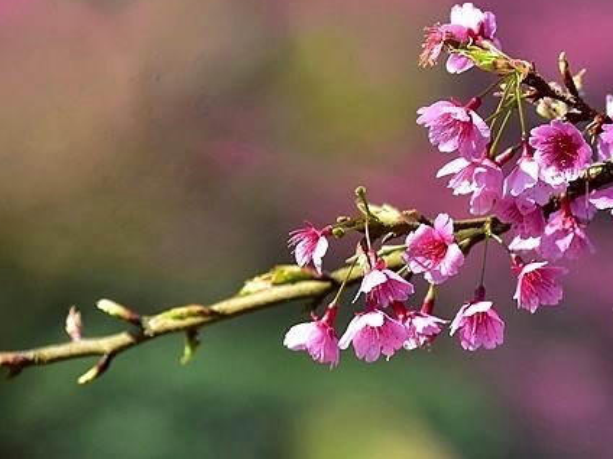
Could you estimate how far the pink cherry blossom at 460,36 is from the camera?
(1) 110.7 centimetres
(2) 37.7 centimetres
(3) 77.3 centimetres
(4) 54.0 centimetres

4

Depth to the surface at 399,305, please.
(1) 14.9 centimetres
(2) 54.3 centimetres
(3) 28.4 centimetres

2

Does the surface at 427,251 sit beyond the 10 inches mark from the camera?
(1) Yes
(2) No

1

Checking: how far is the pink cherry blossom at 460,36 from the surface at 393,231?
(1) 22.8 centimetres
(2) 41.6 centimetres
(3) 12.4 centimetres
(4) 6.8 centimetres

4

